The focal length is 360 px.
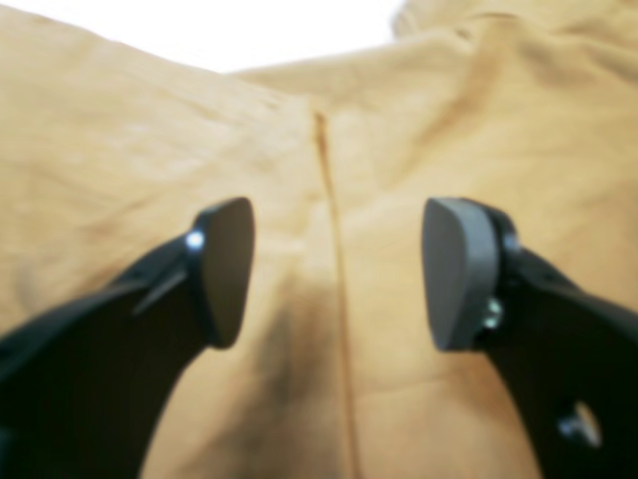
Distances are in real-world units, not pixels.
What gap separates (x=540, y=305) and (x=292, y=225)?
0.14 m

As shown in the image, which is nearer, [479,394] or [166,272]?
[166,272]

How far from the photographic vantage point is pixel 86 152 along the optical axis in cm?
21.0

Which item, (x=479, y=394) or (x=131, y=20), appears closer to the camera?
(x=479, y=394)

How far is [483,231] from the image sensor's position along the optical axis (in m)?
0.08

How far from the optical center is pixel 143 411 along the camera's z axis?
7.6cm

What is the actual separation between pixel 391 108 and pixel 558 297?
16.5cm

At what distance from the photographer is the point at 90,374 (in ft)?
0.21

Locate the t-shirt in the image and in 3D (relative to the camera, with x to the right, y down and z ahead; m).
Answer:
(108, 166), at (-0.116, -0.040, 0.207)

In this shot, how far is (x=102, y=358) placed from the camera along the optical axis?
0.214ft

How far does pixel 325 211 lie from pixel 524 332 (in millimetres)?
127

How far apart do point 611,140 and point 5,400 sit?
0.852 feet

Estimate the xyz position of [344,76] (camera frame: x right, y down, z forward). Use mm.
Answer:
(16, -98, 216)

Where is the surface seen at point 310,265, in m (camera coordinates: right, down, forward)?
(-0.004, 0.013, 0.179)

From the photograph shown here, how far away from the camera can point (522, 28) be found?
0.701ft

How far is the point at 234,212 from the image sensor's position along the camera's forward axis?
10.2 centimetres

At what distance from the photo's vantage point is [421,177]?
194 mm

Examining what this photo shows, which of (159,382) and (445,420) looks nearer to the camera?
(159,382)
